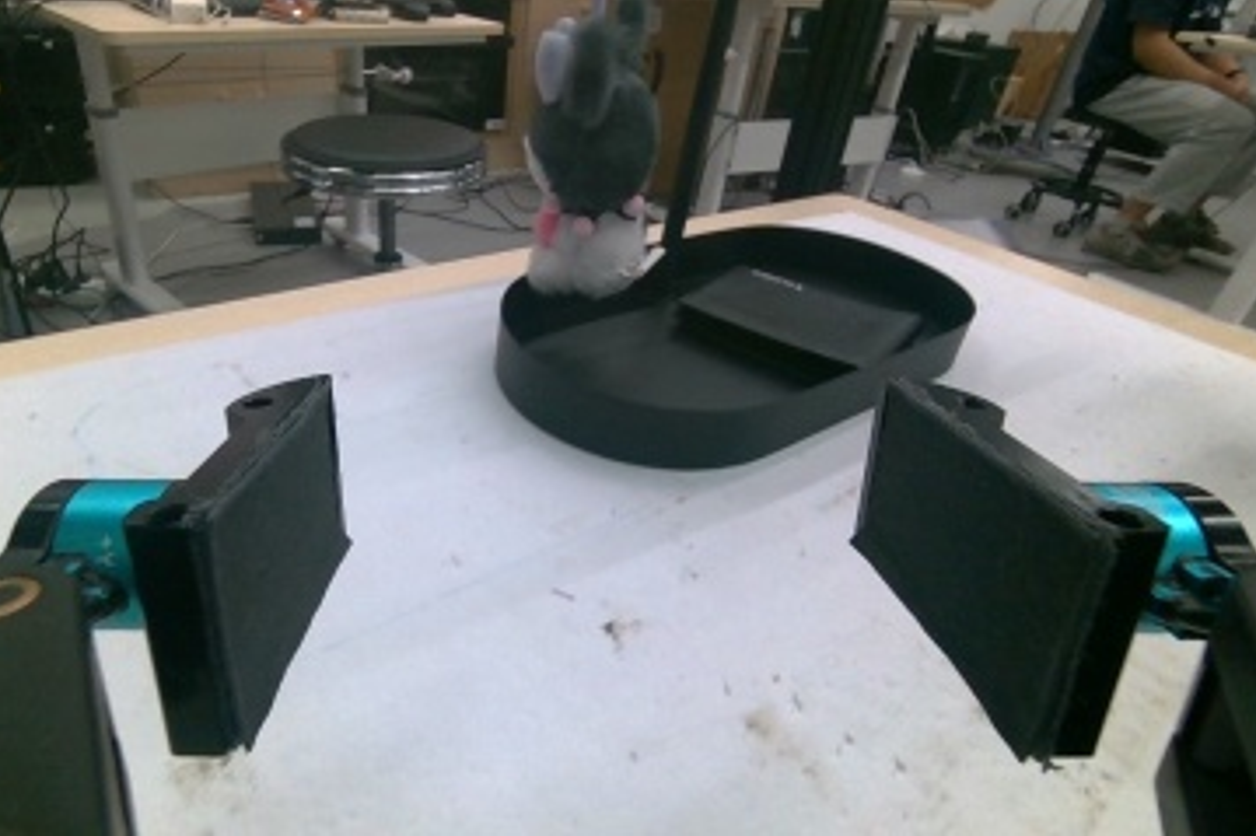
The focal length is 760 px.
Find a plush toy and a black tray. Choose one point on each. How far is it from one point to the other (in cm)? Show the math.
Plush toy: pixel (593, 127), depth ≈ 33.2 cm
Black tray: pixel (673, 376), depth ≈ 38.3 cm
Gap in the image plane ≈ 11.5 cm
Depth gap = 38.3 − 33.2 = 5.1 cm
Distance = √(gap in the image plane² + depth gap²) = √(11.5² + 5.1²) = 12.6 cm
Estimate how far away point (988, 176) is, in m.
3.526
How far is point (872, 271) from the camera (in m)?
0.490
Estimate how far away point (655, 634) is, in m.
0.241
